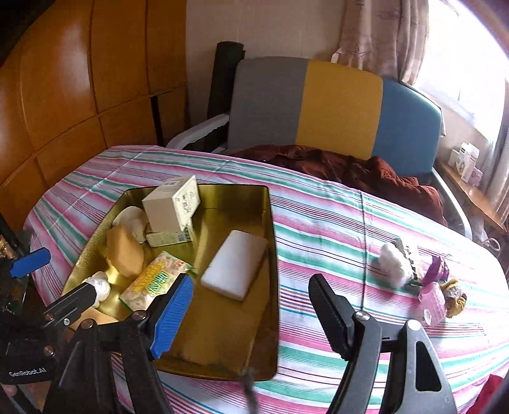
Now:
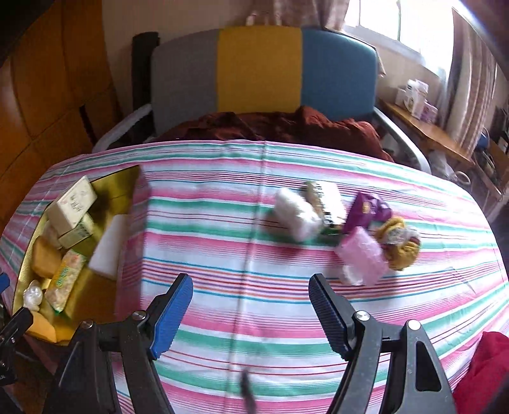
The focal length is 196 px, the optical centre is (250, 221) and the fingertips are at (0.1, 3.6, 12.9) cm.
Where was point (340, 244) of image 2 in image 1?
[420, 293]
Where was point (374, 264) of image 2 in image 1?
[439, 311]
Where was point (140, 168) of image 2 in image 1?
[266, 190]
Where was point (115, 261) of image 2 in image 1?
[243, 282]
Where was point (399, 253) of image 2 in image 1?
[455, 304]
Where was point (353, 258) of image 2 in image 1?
[428, 305]
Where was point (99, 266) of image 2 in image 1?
[219, 282]
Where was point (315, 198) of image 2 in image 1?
[405, 254]
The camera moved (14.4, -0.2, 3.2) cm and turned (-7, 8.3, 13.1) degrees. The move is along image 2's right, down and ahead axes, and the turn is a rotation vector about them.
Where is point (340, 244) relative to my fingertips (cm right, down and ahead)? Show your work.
Same point in image 1: (420, 293)
Lens distortion: too large to triangulate
Estimated depth ≈ 20.7 cm
Right of the camera ≈ 10.3 cm
Down from the camera ≈ 2.6 cm
Offset = (right, down, depth) - fingertips = (10.3, 2.6, 20.7) - (0.1, 3.6, 12.9) = (10.2, -1.0, 7.8) cm
Between the fingers? no
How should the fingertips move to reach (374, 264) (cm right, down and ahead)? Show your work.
Same point in image 1: (439, 311)
Lens distortion: too large to triangulate
Estimated depth ≈ 18.2 cm
Right of the camera ≈ 13.8 cm
Down from the camera ≈ 4.8 cm
Offset = (right, down, depth) - fingertips = (13.8, 4.8, 18.2) - (0.1, 3.6, 12.9) = (13.7, 1.2, 5.3) cm
Between the fingers? no
